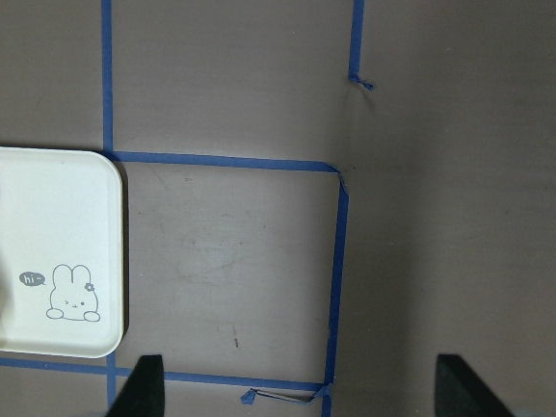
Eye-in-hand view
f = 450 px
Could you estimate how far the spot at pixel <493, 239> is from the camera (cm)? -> 45.2 cm or so.
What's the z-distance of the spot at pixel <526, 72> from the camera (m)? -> 0.420 m, roughly.
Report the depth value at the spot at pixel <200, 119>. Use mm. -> The camera is 441 mm from the spot at pixel <200, 119>.
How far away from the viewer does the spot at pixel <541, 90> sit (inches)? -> Roughly 16.6 in.
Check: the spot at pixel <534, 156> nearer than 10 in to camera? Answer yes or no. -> no
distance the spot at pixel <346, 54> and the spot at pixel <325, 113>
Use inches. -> Somewhere around 2.3 in.
